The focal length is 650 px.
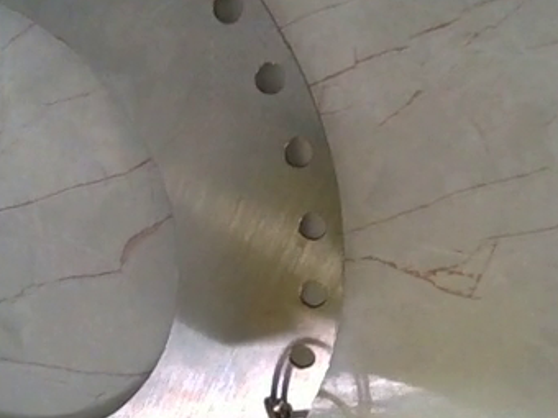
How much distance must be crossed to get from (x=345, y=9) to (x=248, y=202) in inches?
1.27

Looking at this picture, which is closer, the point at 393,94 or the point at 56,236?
the point at 393,94

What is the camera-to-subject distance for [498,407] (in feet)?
0.338

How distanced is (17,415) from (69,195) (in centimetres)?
5.2

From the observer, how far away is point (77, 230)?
11.2 cm

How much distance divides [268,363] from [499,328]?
38 mm

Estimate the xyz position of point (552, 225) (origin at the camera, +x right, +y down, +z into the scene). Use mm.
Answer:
(38, 2, 93)

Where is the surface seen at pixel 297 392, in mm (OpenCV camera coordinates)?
(3, 31, 110)

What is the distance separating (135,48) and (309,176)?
0.033 metres

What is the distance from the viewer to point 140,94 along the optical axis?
0.331ft

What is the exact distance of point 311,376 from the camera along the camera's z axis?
0.108 metres

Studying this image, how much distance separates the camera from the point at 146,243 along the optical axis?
0.359 ft

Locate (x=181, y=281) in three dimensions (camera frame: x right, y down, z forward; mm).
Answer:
(-17, 12, 109)

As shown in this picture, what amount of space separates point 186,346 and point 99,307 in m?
0.018

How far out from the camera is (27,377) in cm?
12.5

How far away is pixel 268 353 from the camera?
0.358ft

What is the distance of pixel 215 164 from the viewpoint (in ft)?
0.332

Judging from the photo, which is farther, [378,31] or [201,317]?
[201,317]

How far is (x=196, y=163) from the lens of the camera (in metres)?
0.102
